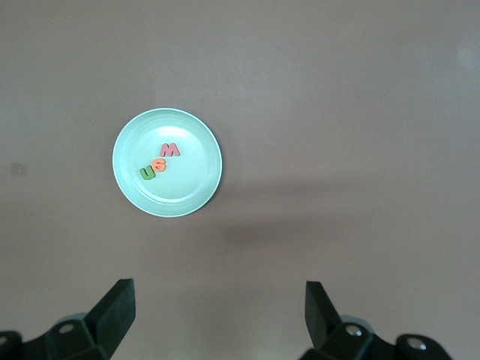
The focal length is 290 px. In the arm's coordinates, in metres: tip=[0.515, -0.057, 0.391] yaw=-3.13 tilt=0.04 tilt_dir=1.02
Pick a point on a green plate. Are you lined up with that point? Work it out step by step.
Green plate: at (191, 181)
Spot straight below the gripper: (238, 182)
Offset right in the picture ~ -0.087 m
Offset up in the picture ~ 0.003 m
Picture right, in the arm's axes = (cos(yaw), sin(yaw)) = (cos(-3.13), sin(-3.13)) = (-1.000, -0.012)
Picture up, in the arm's axes = (-sin(yaw), cos(yaw)) = (0.012, -1.000)
Move = offset right * picture right + offset up * picture up = -0.087 * (-1.000, -0.012) + 0.003 * (0.012, -1.000) = (0.087, -0.002) m
Goal = tip + move = (0.515, -0.057) + (0.087, -0.002) = (0.602, -0.059) m
Length of the move = sqrt(0.087**2 + (-0.002)**2) = 0.087 m
Lined up (within 0.02 m)? 0.087 >= 0.02, so no
